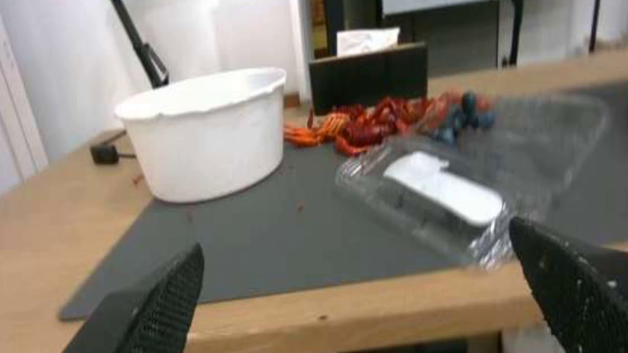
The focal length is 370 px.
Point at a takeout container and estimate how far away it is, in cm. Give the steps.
Pixel: (205, 133)
Edges: (136, 154), (282, 119)
Apparent span = sqrt((282 - 136)**2 + (154 - 119)**2) = 150 px
True span ~ 18.3 cm
Distance = focal length * true span / apparent span = 370 * 18.3 / 150 = 45.1 cm
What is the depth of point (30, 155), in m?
0.78
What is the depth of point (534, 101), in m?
0.56
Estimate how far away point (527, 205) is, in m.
0.32
